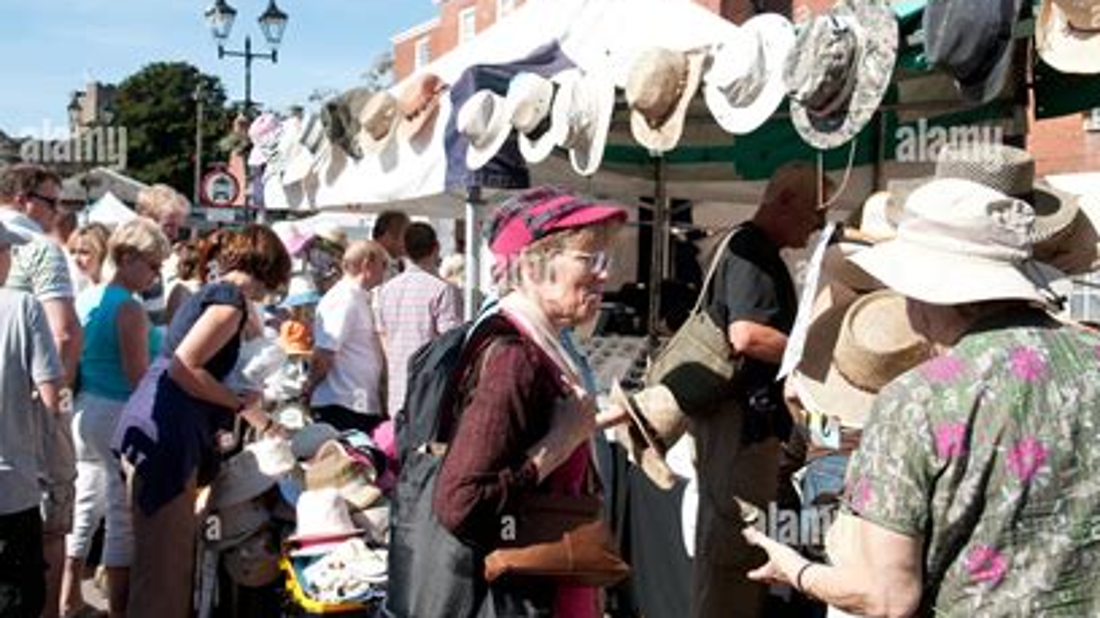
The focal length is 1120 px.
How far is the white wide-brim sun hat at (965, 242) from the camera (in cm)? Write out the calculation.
Edge pixels: (848, 256), (1032, 256)
Physical span ≈ 31.1 cm
Apparent span = 1032 - 848 = 184 px
Distance = focal length * physical span / apparent span = 1120 * 31.1 / 184 = 189.3 cm
